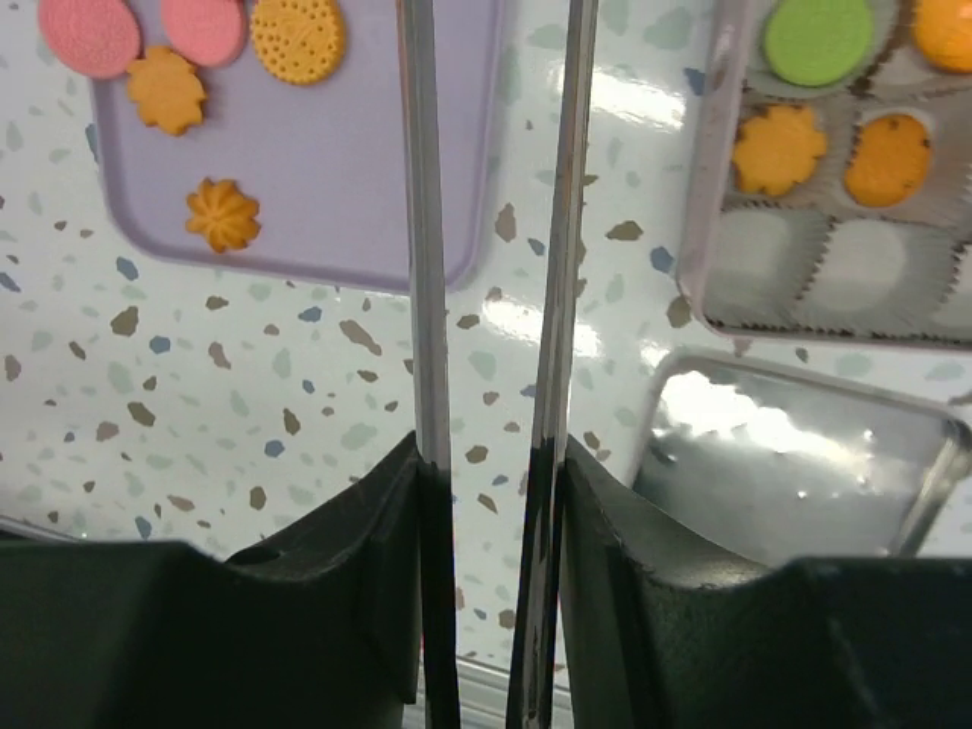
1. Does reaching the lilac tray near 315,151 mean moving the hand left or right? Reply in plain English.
For the lilac tray near 315,151, it's left.
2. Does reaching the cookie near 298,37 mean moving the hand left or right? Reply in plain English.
For the cookie near 298,37, it's left.
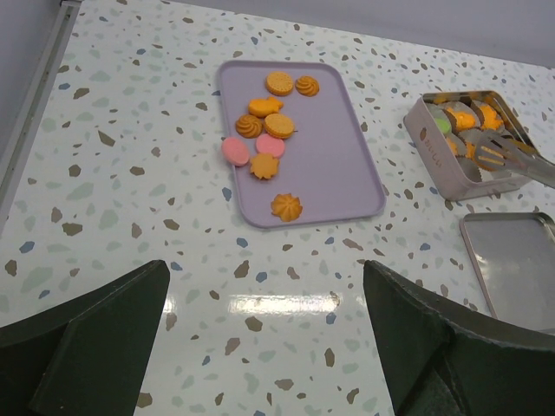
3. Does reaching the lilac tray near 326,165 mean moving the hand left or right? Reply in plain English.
For the lilac tray near 326,165, it's right.
